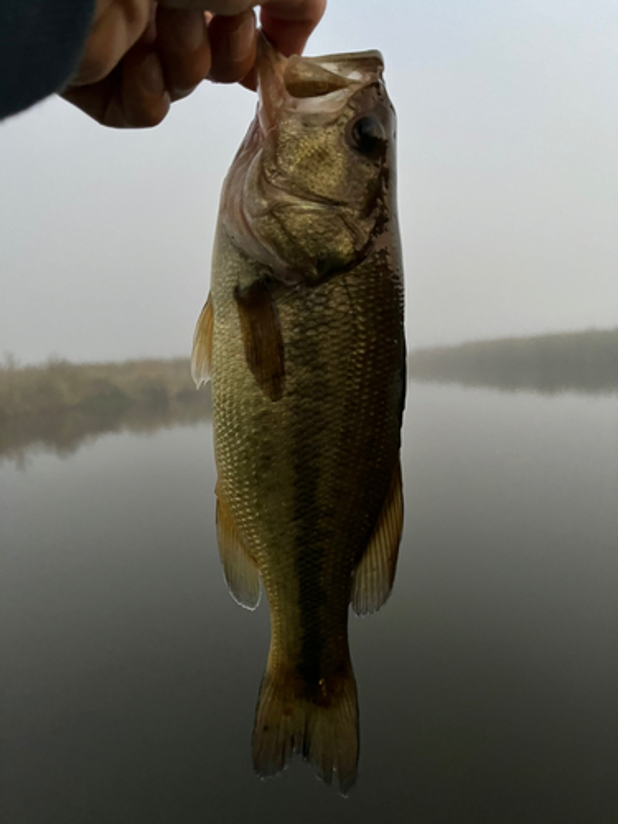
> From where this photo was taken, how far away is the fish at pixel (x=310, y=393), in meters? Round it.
0.24 meters.
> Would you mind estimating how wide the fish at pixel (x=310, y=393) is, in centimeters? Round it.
9 centimeters.
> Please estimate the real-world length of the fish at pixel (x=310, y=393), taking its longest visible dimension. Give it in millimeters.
300 millimeters.
